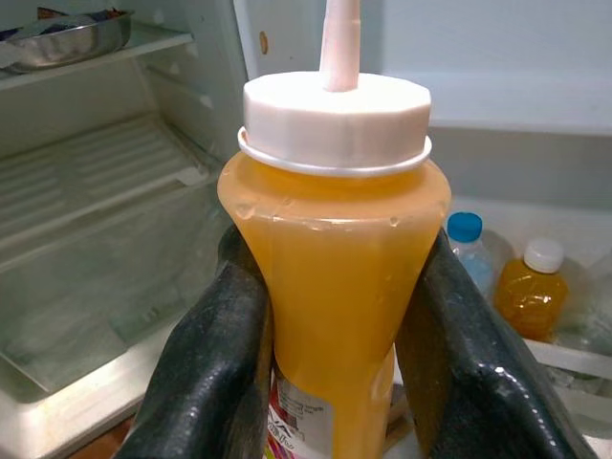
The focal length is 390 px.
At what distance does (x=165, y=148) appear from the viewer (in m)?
0.56

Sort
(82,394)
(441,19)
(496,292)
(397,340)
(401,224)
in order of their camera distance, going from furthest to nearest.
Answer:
(82,394)
(496,292)
(441,19)
(397,340)
(401,224)

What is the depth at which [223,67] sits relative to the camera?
42.0cm

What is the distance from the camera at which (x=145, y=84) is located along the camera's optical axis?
2.202 feet

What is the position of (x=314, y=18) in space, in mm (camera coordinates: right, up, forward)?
(6, 159, 299)

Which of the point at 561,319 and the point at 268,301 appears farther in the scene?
the point at 561,319

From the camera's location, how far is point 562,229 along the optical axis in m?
0.34

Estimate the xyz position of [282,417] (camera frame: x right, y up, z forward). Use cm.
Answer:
(-0.5, -4.5, 9.1)

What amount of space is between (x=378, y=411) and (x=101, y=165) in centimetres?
55.5

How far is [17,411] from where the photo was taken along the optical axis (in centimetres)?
52.7

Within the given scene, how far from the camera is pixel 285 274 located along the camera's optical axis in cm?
6.4

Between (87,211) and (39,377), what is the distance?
0.858 ft

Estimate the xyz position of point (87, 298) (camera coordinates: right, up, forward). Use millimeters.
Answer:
(-299, -101, 530)

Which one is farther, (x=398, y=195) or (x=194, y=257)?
(x=194, y=257)

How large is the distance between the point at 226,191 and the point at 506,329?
1.99 inches

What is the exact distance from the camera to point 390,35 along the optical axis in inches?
11.93

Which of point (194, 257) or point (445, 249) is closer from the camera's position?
point (445, 249)

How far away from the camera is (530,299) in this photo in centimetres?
35.3

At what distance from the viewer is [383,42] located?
30.7cm

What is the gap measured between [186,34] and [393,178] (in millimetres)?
455

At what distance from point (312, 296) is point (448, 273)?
0.96 inches

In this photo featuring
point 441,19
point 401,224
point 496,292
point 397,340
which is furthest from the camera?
point 496,292

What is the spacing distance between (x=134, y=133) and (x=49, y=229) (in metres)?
0.22
